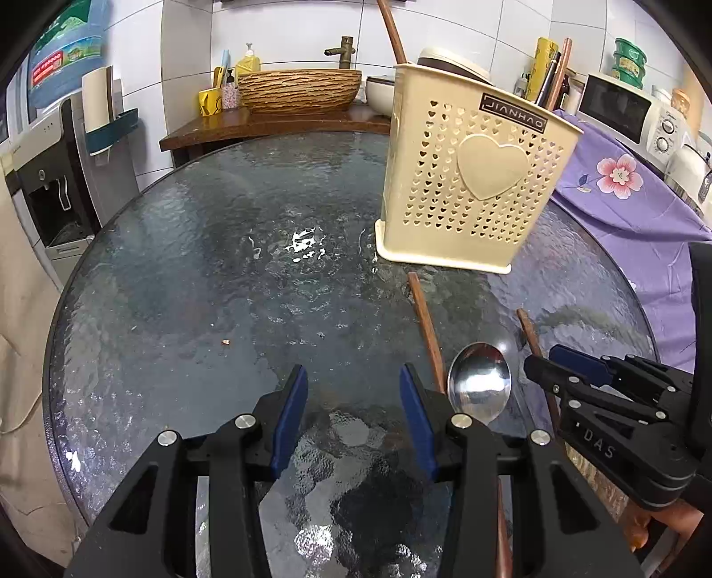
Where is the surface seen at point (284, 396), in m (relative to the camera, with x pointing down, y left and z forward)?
(0.035, 0.025, 0.092)

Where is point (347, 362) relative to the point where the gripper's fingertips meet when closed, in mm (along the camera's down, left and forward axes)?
(4, 4, 35)

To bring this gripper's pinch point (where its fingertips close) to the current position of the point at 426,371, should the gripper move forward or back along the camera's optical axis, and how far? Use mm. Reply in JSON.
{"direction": "forward", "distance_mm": 35}

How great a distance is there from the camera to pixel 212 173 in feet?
1.13

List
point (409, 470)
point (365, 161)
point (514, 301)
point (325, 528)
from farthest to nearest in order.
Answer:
point (365, 161)
point (514, 301)
point (409, 470)
point (325, 528)

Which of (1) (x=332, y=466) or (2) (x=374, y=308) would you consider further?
(2) (x=374, y=308)

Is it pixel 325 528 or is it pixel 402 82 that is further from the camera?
pixel 402 82

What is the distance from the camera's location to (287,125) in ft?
1.94

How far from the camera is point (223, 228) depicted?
0.813ft

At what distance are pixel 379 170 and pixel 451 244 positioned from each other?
21.7 cm

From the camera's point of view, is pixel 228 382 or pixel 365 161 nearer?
pixel 228 382

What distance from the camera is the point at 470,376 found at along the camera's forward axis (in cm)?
14.0

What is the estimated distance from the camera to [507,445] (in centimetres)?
6.6

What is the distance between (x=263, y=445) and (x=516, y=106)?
0.22 m

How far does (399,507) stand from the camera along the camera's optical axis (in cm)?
11.0

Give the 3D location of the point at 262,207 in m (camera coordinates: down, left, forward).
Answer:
(-0.102, 0.102, 0.278)

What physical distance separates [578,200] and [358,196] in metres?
0.66

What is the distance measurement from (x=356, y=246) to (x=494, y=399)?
0.17 metres

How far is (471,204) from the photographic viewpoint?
185 mm

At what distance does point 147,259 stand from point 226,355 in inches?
6.00

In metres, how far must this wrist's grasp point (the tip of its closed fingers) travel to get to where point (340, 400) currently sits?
0.03

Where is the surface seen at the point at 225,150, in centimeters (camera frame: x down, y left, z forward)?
(-28.1, 24.3, 41.5)

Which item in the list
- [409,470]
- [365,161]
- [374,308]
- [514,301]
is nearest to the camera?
[409,470]

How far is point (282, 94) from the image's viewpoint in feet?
1.82

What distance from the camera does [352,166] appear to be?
1.237 ft

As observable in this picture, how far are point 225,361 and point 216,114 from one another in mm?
991

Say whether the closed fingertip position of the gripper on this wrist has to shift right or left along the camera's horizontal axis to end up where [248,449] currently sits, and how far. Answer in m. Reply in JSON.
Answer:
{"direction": "left", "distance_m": 0.030}
